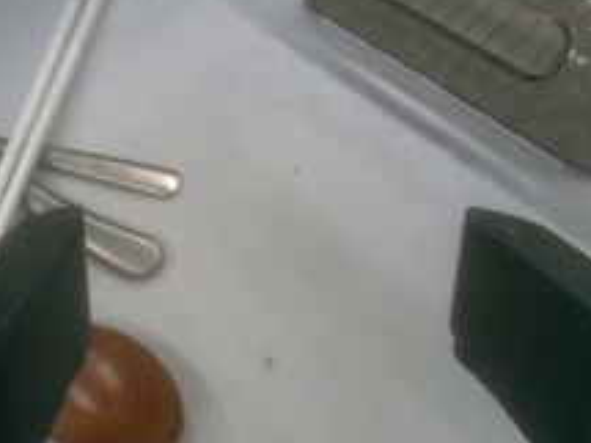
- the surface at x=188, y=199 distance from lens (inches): 9.4
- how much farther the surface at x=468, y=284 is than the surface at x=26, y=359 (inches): 1.3
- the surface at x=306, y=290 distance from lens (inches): 8.7
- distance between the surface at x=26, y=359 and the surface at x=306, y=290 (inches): 6.2
